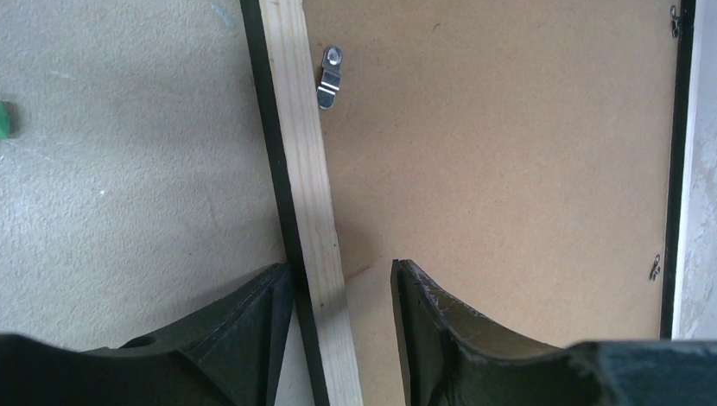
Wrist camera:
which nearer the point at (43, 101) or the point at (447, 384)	The point at (447, 384).
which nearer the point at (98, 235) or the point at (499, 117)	The point at (98, 235).
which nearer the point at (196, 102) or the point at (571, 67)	The point at (196, 102).
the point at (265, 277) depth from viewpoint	12.0 centimetres.
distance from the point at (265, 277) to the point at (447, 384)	7.0 centimetres.
